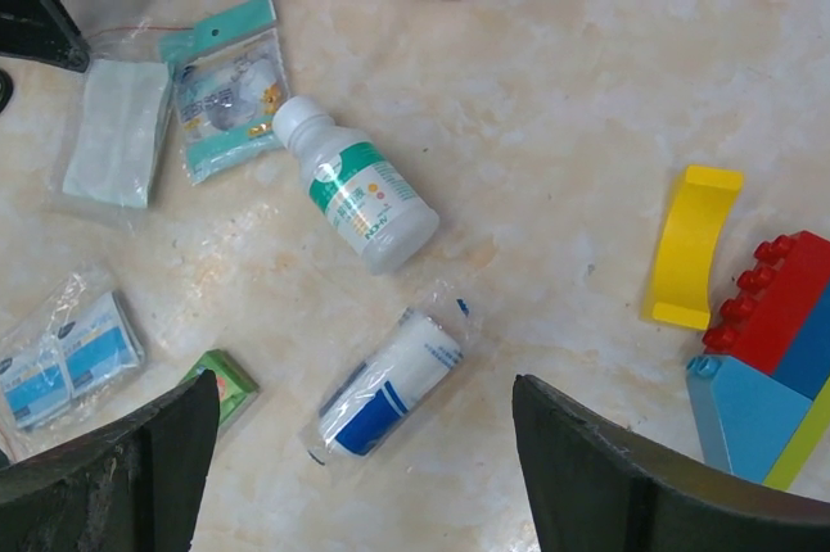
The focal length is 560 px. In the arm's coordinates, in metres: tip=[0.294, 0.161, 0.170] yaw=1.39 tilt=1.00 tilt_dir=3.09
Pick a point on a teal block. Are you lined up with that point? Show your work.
Teal block: at (752, 410)
Spot straight below the gripper: (419, 384)
Offset right in the picture ≈ 0.147 m
Offset up in the picture ≈ -0.010 m
Picture right, in the arm's axes = (cos(yaw), sin(yaw)) = (cos(1.39), sin(1.39)) = (0.180, 0.984)
Picture up, in the arm's axes = (-sin(yaw), cos(yaw)) = (-0.984, 0.180)
Move = offset right × picture right + offset up × picture up = 0.147 × (0.180, 0.984) + (-0.010) × (-0.984, 0.180) = (0.036, 0.143) m
Goal = tip + move = (0.294, 0.161) + (0.036, 0.143) = (0.330, 0.304) m
Distance to move = √(0.036² + 0.143²) = 0.147 m
Lined up (within 0.02 m)? 0.147 ≥ 0.02, so no
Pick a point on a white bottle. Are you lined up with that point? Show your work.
White bottle: at (365, 198)
Spot straight below the gripper: (419, 384)
Offset right in the picture ≈ -0.023 m
Offset up in the picture ≈ 0.089 m
Picture right, in the arm's axes = (cos(yaw), sin(yaw)) = (cos(1.39), sin(1.39)) = (0.180, 0.984)
Picture up, in the arm's axes = (-sin(yaw), cos(yaw)) = (-0.984, 0.180)
Move = offset right × picture right + offset up × picture up = -0.023 × (0.180, 0.984) + 0.089 × (-0.984, 0.180) = (-0.092, -0.007) m
Goal = tip + move = (0.294, 0.161) + (-0.092, -0.007) = (0.202, 0.154) m
Distance to move = √((-0.092)² + (-0.007)²) = 0.092 m
Lined up (within 0.02 m)? 0.092 ≥ 0.02, so no
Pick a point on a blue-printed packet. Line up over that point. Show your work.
Blue-printed packet: at (221, 57)
Spot straight below the gripper: (419, 384)
Offset right in the picture ≈ -0.121 m
Offset up in the picture ≈ 0.195 m
Picture right, in the arm's axes = (cos(yaw), sin(yaw)) = (cos(1.39), sin(1.39)) = (0.180, 0.984)
Picture up, in the arm's axes = (-sin(yaw), cos(yaw)) = (-0.984, 0.180)
Move = offset right × picture right + offset up × picture up = -0.121 × (0.180, 0.984) + 0.195 × (-0.984, 0.180) = (-0.214, -0.084) m
Goal = tip + move = (0.294, 0.161) + (-0.214, -0.084) = (0.080, 0.077) m
Distance to move = √((-0.214)² + (-0.084)²) = 0.230 m
Lined up before the move (within 0.02 m)? 0.230 ≥ 0.02, so no
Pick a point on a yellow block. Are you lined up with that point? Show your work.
Yellow block: at (709, 186)
Spot straight below the gripper: (419, 384)
Offset right in the picture ≈ 0.137 m
Offset up in the picture ≈ 0.092 m
Picture right, in the arm's axes = (cos(yaw), sin(yaw)) = (cos(1.39), sin(1.39)) = (0.180, 0.984)
Picture up, in the arm's axes = (-sin(yaw), cos(yaw)) = (-0.984, 0.180)
Move = offset right × picture right + offset up × picture up = 0.137 × (0.180, 0.984) + 0.092 × (-0.984, 0.180) = (-0.066, 0.151) m
Goal = tip + move = (0.294, 0.161) + (-0.066, 0.151) = (0.228, 0.312) m
Distance to move = √((-0.066)² + 0.151²) = 0.165 m
Lined up (within 0.02 m)? 0.165 ≥ 0.02, so no
